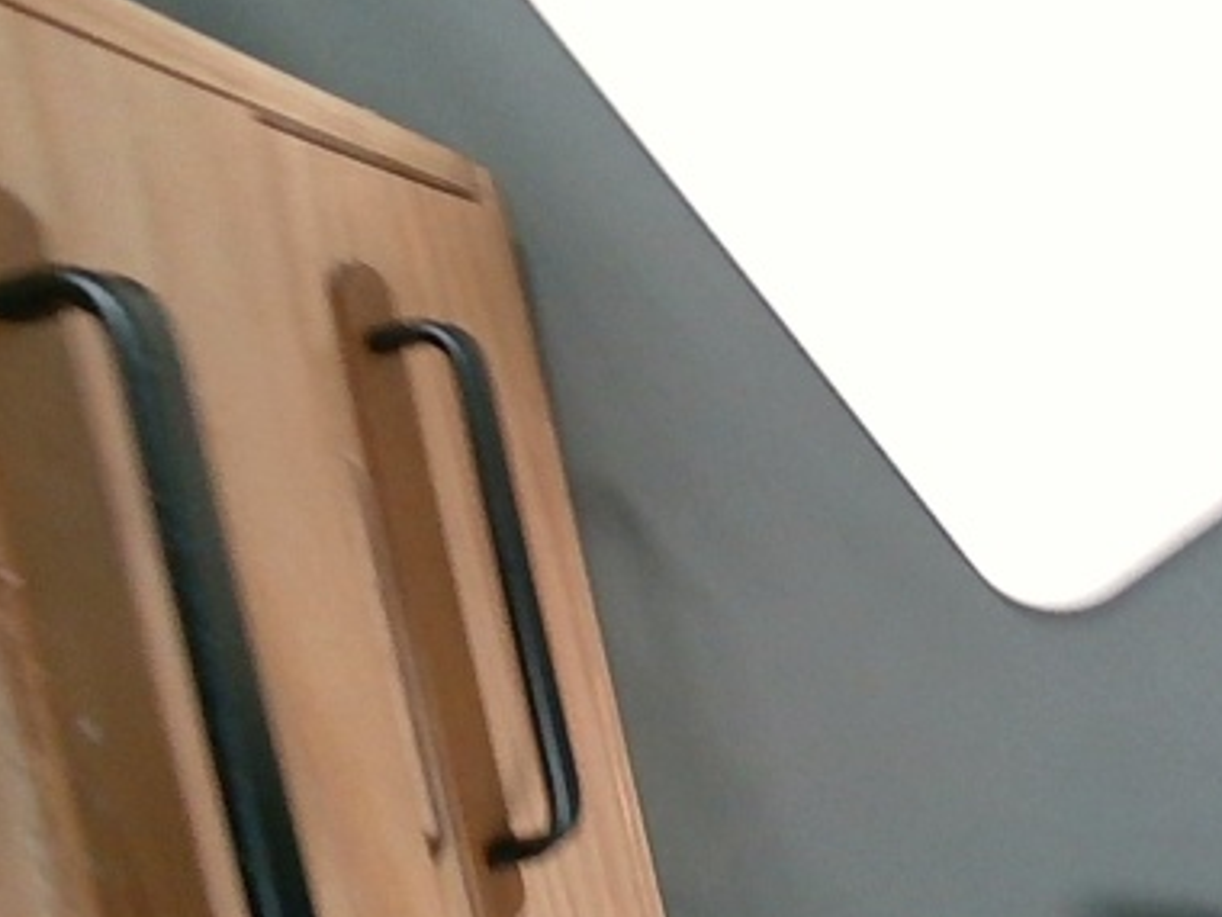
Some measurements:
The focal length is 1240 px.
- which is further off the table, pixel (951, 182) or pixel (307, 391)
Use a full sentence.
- Of pixel (951, 182) and pixel (307, 391), pixel (307, 391) is higher.
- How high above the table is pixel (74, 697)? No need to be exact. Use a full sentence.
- Pixel (74, 697) is 28 centimetres above the table.
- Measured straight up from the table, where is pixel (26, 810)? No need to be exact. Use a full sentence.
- Measured up from the table, pixel (26, 810) is at 30 centimetres.
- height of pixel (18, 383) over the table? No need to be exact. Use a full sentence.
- Measured up from the table, pixel (18, 383) is at 27 centimetres.
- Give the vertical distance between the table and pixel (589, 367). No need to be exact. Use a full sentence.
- Measured up from the table, pixel (589, 367) is at 0 centimetres.
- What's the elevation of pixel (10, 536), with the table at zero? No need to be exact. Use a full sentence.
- Relative to the table, the height of pixel (10, 536) is 29 centimetres.
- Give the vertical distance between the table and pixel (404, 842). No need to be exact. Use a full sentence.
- Pixel (404, 842) is 18 centimetres above the table.
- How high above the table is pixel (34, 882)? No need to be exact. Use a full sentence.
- Relative to the table, the height of pixel (34, 882) is 30 centimetres.
